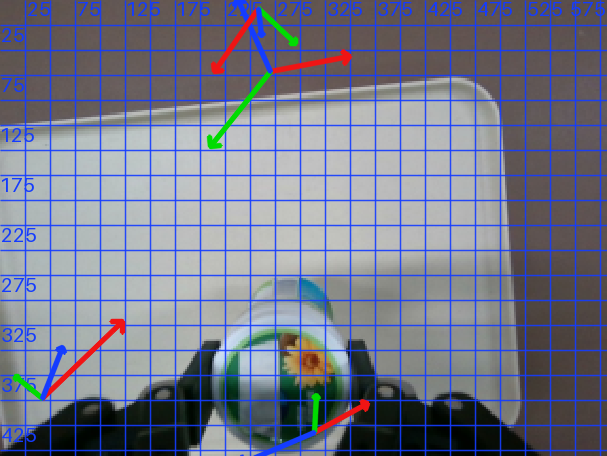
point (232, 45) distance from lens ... 26.7cm
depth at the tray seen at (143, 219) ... 27.5cm
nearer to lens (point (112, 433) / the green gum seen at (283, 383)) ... point (112, 433)
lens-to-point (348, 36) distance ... 26.6cm
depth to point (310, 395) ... 13.1cm
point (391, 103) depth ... 26.6cm
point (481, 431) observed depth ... 8.7cm
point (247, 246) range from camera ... 27.5cm
